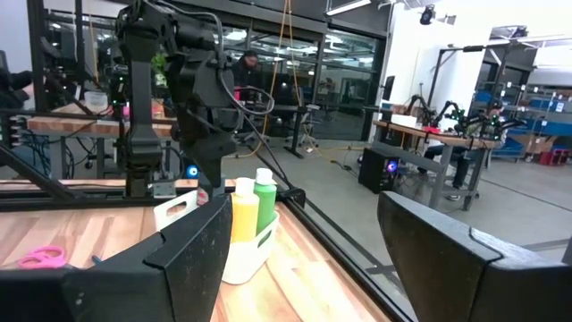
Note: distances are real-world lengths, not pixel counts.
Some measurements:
est. distance point (212,275) to point (115,261): 3.0 cm
point (212,275) depth from viewpoint: 8.4 cm
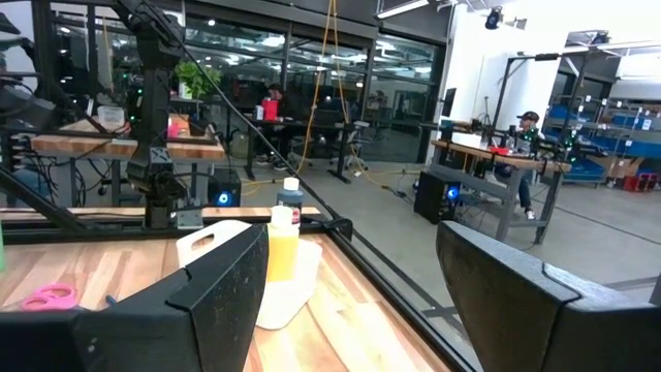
est. distance point (453,26) to point (503,60): 94.1 cm
point (544,314) depth from viewpoint: 6.6 cm
